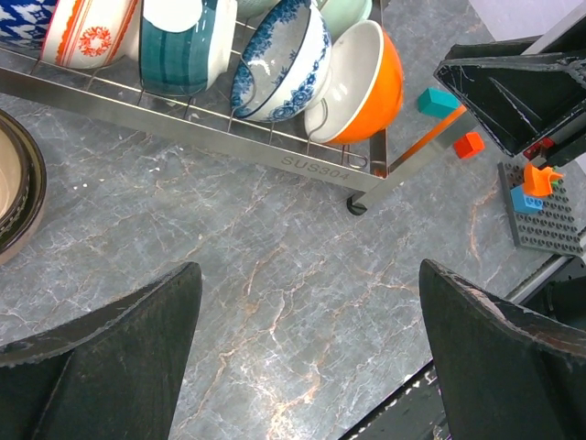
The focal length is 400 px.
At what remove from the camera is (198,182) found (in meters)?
0.378

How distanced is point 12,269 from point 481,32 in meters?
0.751

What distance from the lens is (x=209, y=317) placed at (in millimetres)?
338

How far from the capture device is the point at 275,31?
0.378 m

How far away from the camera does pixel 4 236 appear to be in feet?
0.813

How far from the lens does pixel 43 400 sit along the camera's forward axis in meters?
0.064

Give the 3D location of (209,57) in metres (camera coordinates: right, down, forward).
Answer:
(-0.062, -0.120, 0.296)

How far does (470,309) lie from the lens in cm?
9.8

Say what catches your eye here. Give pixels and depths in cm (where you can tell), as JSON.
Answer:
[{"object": "orange bowl", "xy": [360, 77]}, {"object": "grey studded plate", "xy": [546, 214], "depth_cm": 54.1}, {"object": "blue-and-white bowl", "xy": [281, 55], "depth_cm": 38.9}]

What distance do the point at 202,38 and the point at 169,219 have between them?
0.504 feet

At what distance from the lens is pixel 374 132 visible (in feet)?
1.173

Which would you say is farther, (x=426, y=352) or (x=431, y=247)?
(x=431, y=247)

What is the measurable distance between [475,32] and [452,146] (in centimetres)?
27.8

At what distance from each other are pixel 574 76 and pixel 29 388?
271 millimetres

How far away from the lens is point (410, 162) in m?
0.347

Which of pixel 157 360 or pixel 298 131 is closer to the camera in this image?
pixel 157 360

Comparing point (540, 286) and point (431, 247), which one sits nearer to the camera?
point (431, 247)

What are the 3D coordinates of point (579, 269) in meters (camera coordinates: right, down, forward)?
(0.402, 0.070, 0.530)
